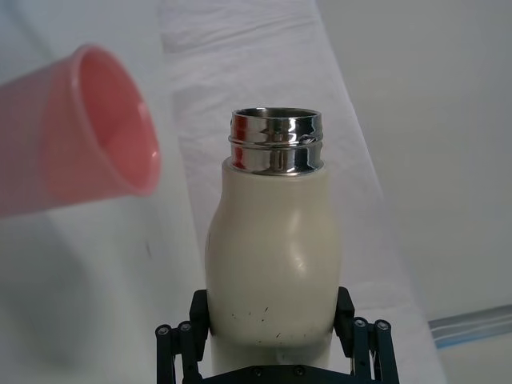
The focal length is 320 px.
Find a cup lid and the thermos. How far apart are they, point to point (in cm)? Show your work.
Cup lid: pixel (76, 127), depth ≈ 11.2 cm
Thermos: pixel (274, 256), depth ≈ 13.0 cm
Offset in the image plane ≈ 8.7 cm
Depth offset = 13.0 − 11.2 = 1.8 cm
Distance = √(offset in the image plane² + depth offset²) = √(8.7² + 1.8²) = 8.9 cm
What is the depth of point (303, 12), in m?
0.622
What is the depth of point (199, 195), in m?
0.561
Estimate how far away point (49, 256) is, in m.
0.186
